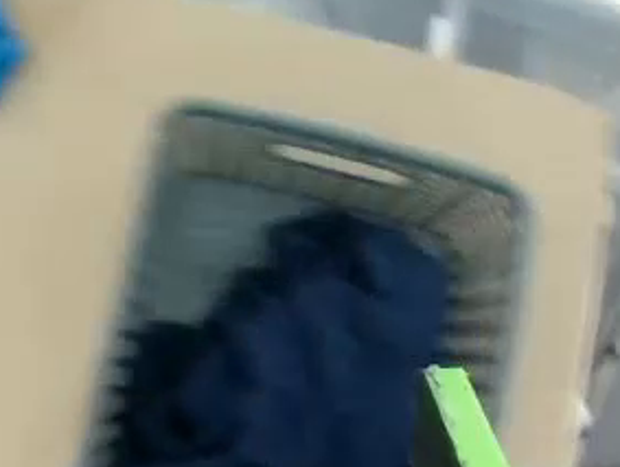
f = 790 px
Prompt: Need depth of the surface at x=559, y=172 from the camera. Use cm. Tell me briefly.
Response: It's about 59.9 cm away.

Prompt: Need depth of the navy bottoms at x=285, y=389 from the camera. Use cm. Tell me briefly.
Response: It's about 41.5 cm away.

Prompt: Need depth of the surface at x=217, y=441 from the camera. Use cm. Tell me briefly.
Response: It's about 41.4 cm away.

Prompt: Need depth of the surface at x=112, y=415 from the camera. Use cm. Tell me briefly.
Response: It's about 43.6 cm away.

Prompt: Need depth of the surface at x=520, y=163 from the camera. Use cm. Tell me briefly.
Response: It's about 59.5 cm away.

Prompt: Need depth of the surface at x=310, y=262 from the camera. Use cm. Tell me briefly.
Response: It's about 48.5 cm away.

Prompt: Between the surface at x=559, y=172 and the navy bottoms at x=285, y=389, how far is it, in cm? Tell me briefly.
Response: Somewhere around 30.4 cm.

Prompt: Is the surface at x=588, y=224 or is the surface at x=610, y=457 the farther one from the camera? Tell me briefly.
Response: The surface at x=610, y=457.

